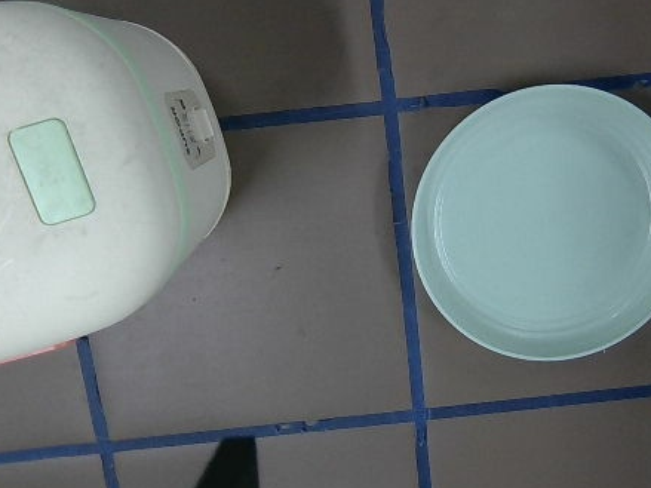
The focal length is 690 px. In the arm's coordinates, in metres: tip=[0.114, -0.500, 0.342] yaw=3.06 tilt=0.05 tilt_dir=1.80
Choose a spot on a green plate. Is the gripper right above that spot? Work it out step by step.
Green plate: pixel (553, 217)
Spot straight below the gripper: (422, 214)
Offset right in the image ≈ 0.097 m
Offset up in the image ≈ -0.006 m
Image right, in the arm's axes = (cos(yaw), sin(yaw)) = (cos(3.06), sin(3.06)) = (-0.997, 0.082)
Image up, in the arm's axes = (-sin(yaw), cos(yaw)) = (-0.082, -0.997)
Move = offset right * image right + offset up * image up = 0.097 * (-0.997, 0.082) + (-0.006) * (-0.082, -0.997) = (-0.096, 0.014) m
Target = tip + move = (0.114, -0.500) + (-0.096, 0.014) = (0.018, -0.486) m
Distance to move = sqrt((-0.096)^2 + 0.014^2) = 0.097 m
Lined up (within 0.02 m)? 0.097 >= 0.02, so no
